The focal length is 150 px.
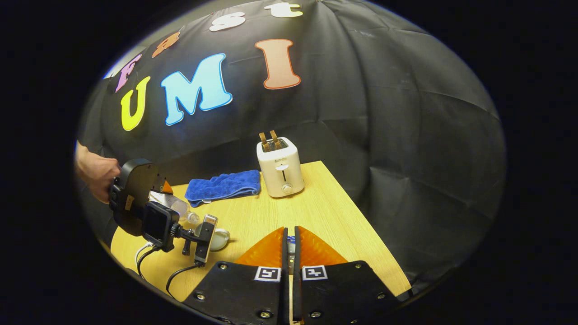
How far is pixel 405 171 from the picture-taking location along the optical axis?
413 mm

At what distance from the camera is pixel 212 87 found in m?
0.45

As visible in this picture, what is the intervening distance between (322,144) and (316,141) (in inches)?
1.17

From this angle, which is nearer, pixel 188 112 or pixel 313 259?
pixel 313 259

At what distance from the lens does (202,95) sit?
1.505ft

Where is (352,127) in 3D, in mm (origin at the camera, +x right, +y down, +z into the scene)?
(256, -179, 535)

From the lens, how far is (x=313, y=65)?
1.571 feet

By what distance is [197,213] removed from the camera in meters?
0.42

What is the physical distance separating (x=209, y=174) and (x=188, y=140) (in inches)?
8.58

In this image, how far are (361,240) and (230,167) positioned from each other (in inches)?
23.98

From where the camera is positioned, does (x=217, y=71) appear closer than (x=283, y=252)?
No

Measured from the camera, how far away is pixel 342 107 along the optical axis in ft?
1.72

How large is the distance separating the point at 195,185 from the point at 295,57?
78.0 cm

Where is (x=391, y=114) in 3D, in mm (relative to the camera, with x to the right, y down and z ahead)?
(366, -211, 395)

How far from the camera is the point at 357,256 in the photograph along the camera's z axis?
202 mm

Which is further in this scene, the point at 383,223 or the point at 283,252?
the point at 383,223

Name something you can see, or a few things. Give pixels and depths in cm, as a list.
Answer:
- blue towel (224,186): 52.1 cm
- white toaster (280,168): 40.2 cm

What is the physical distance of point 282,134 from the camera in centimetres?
61.5
